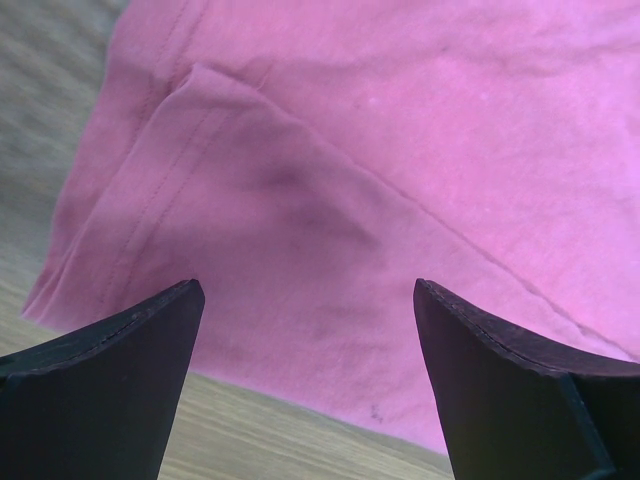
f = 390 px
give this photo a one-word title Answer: fabric
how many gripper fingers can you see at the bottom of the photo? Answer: there are two gripper fingers.
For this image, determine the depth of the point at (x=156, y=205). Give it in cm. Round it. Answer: 15
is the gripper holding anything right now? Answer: no, its fingers are open with nothing gripped between them.
